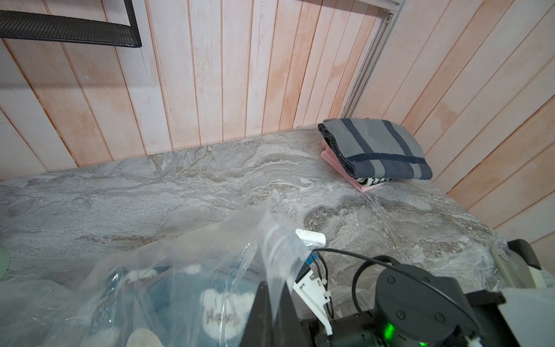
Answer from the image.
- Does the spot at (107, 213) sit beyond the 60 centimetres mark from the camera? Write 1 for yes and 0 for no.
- 0
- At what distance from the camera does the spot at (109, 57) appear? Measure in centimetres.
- 36.3 centimetres.
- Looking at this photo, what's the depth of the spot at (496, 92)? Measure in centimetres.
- 49.4 centimetres.
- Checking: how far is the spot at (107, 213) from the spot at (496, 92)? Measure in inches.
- 36.4 inches.
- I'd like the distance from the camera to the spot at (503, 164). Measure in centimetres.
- 51.1 centimetres.
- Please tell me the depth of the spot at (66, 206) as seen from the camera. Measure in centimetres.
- 35.5 centimetres.
